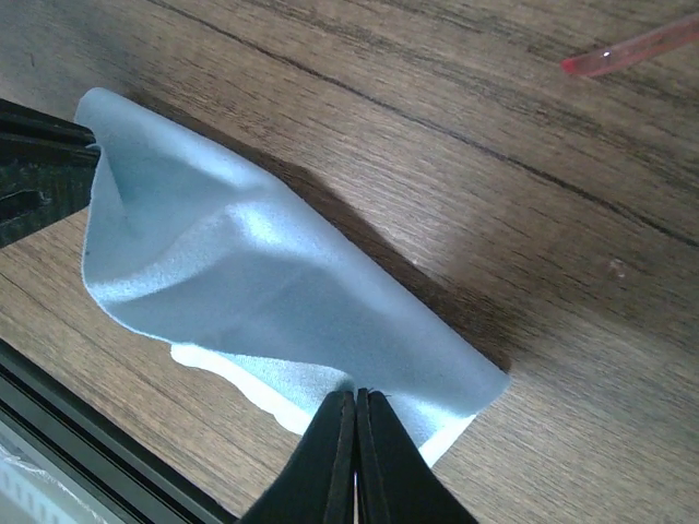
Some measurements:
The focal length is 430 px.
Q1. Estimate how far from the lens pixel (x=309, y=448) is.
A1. It's about 6.7 cm away.

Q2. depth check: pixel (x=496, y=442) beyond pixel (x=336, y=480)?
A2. Yep

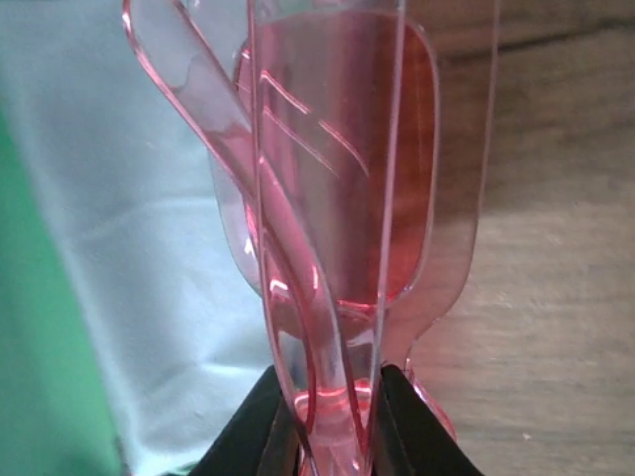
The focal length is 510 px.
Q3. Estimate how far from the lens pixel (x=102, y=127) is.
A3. It's about 12.3 cm away.

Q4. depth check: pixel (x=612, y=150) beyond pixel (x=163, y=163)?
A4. Nope

